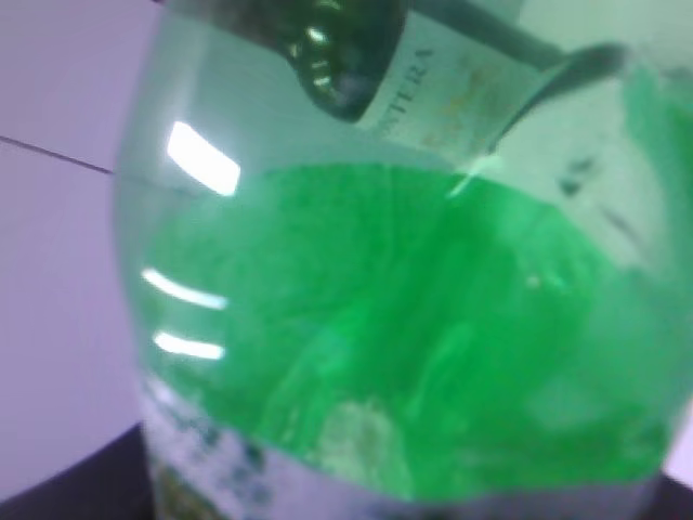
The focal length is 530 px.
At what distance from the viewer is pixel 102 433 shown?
0.427 meters

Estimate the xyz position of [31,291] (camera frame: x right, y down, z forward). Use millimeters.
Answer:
(-230, 34, 388)

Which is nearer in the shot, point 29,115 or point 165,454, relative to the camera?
point 165,454

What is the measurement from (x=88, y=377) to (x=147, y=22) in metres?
0.264

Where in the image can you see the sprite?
(412, 326)

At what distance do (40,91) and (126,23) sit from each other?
7.1 cm

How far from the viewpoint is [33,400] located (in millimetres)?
414

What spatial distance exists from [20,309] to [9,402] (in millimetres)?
80

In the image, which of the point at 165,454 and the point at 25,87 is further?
the point at 25,87

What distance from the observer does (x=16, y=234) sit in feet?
1.221

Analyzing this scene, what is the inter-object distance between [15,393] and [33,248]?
120mm

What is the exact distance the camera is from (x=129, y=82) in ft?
1.151

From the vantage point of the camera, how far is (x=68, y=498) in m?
0.063

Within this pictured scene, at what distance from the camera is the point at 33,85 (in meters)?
0.343

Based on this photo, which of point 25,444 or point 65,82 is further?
point 25,444

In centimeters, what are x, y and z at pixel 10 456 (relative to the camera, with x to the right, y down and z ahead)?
(-27.0, 16.9, 42.5)

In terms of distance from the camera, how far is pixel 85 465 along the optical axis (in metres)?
0.073

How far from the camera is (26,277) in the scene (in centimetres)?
38.4
